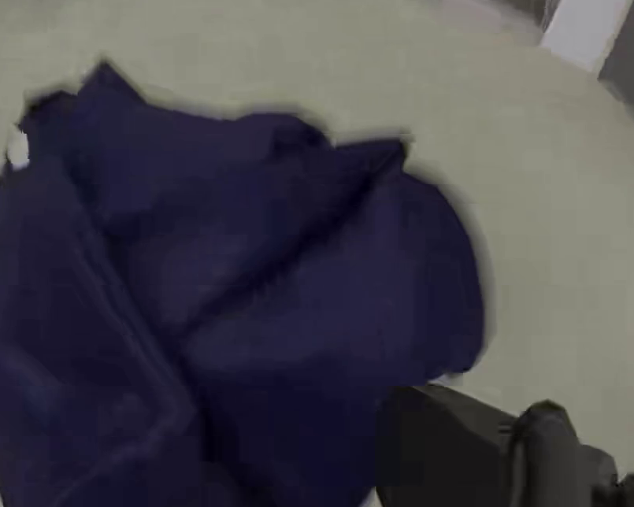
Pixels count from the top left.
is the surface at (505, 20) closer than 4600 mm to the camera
Yes
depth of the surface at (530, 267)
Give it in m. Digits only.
0.406
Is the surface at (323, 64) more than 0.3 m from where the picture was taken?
Yes
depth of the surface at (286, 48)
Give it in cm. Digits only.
51.8
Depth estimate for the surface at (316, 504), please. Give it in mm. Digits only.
171
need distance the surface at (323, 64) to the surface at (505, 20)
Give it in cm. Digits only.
330.2
